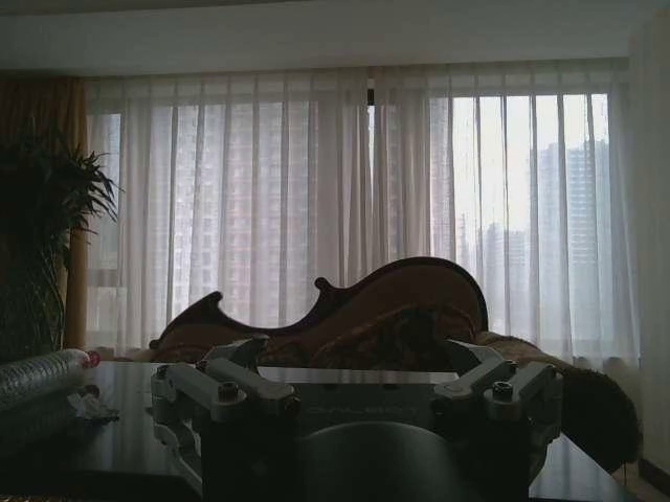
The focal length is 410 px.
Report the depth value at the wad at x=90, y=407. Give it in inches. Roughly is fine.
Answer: 21 in
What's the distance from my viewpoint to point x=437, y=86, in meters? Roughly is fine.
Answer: 2.69 m
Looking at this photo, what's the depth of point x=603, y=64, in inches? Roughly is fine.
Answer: 102 in
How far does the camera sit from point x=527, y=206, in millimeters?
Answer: 2580 mm
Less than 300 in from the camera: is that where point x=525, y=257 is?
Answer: Yes
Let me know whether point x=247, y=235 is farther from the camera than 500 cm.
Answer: No
